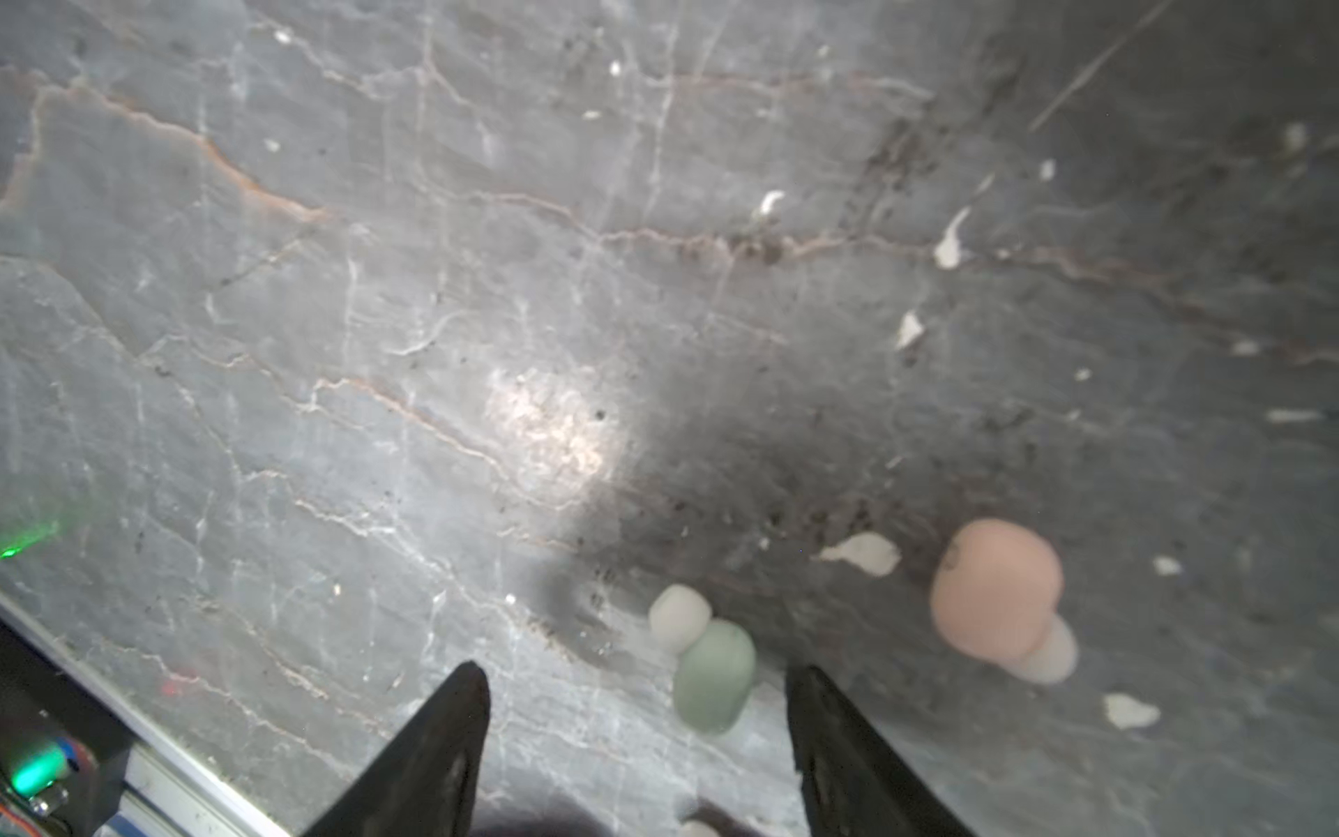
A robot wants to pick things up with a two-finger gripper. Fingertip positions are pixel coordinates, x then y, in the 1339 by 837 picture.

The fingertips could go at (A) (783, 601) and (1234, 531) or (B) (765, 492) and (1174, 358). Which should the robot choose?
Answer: A

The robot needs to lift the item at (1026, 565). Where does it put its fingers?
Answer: [[878, 653], [1117, 485]]

